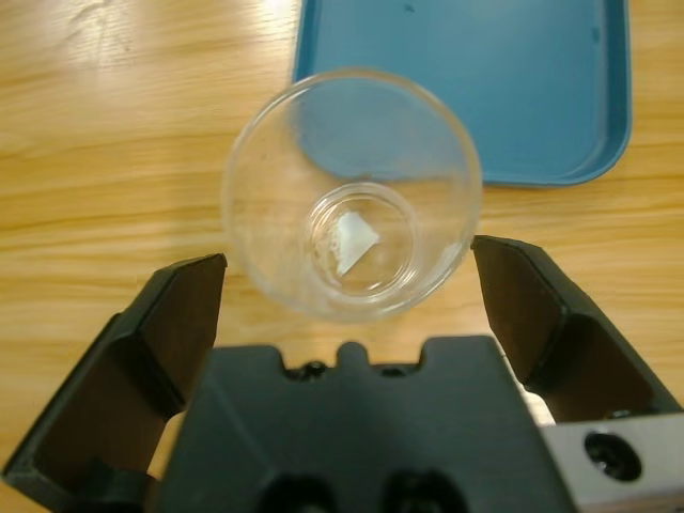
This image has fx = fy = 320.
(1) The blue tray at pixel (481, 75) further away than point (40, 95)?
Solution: No
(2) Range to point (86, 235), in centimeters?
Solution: It's about 18.3 cm away.
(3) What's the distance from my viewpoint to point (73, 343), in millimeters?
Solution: That's 178 mm.
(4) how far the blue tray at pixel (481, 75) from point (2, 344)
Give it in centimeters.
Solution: Straight line: 31.5 cm.
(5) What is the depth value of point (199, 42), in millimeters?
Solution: The depth is 186 mm.
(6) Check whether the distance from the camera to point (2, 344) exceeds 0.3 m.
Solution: No
